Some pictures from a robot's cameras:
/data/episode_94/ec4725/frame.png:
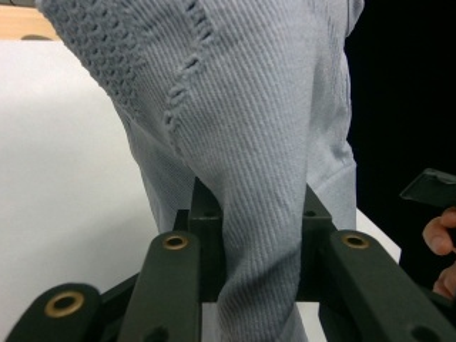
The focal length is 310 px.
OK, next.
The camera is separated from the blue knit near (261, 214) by 7.4 centimetres.
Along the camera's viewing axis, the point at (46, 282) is 20.3 centimetres out.
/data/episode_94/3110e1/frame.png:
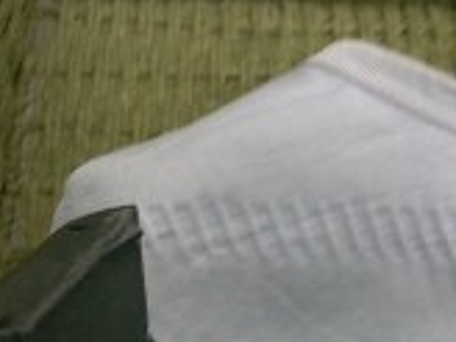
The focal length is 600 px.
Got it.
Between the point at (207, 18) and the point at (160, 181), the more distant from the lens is the point at (207, 18).
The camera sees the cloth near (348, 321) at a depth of 15.9 centimetres.
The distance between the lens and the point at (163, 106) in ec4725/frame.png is 7.9 centimetres.
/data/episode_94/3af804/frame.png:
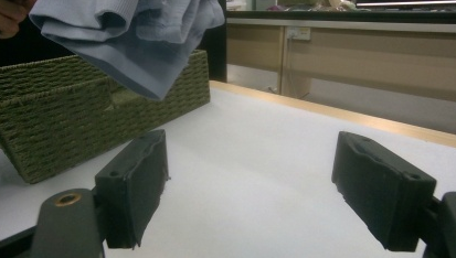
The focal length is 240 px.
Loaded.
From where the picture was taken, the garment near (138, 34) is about 23.1 centimetres away.
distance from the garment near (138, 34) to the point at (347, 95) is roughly 220.4 centimetres
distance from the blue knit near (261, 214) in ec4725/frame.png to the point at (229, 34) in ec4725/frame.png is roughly 4.2 centimetres
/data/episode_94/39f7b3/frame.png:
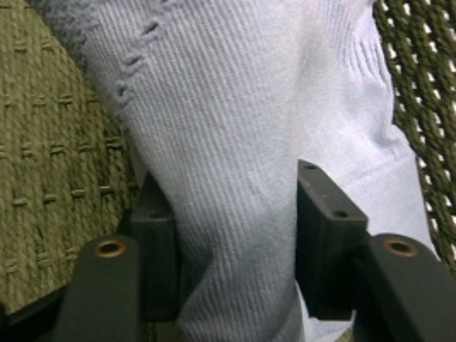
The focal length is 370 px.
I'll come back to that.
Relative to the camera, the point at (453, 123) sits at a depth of 18.4 centimetres.
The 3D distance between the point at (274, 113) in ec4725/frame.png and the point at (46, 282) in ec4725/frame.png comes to 20.7 centimetres.
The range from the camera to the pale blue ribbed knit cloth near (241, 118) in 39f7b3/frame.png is 7.4 centimetres.
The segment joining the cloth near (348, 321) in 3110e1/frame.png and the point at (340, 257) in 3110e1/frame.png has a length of 1.7 centimetres.
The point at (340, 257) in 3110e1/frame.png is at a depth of 16.1 centimetres.
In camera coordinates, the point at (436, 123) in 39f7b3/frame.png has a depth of 19.2 centimetres.
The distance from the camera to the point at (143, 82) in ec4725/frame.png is 8.0 centimetres.
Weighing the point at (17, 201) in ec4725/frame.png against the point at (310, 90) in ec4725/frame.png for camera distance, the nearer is the point at (310, 90) in ec4725/frame.png.
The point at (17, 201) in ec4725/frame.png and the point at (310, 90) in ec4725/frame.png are 23.7 centimetres apart.
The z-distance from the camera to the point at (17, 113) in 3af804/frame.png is 30.7 centimetres.
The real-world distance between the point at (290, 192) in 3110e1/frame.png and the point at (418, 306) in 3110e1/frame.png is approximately 4.7 centimetres.
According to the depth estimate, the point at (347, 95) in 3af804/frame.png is 210.7 centimetres from the camera.
